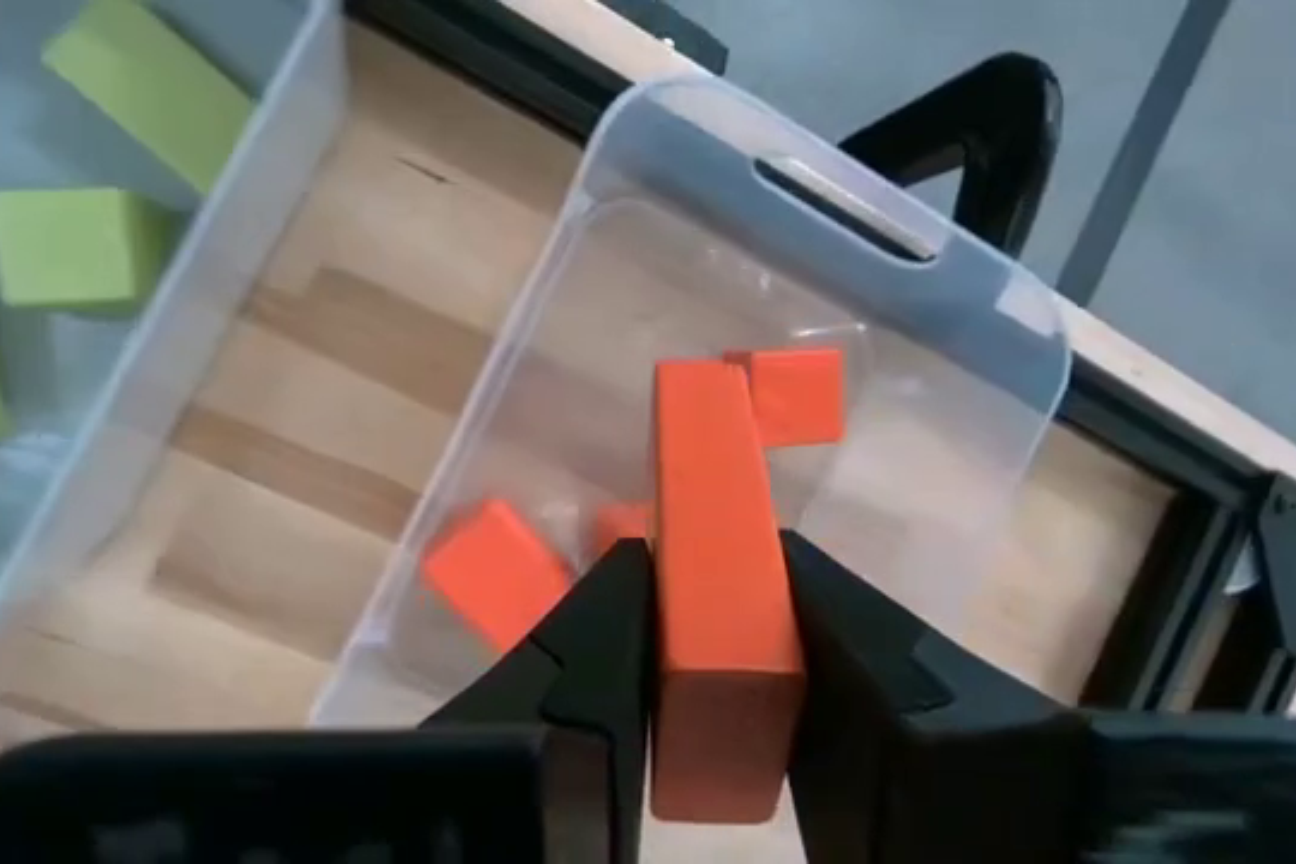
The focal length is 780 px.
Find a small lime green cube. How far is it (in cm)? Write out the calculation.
Pixel: (80, 238)
Opposite edges: (81, 190), (81, 310)
Size in the image = 310 − 190 = 120 px
Physical size ≈ 3.0 cm
Distance = focal length × physical size / size in the image = 780 × 3.0 / 120 = 19.5 cm
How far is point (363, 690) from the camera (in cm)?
25.4
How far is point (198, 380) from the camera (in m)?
0.23
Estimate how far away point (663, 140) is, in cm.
21.9
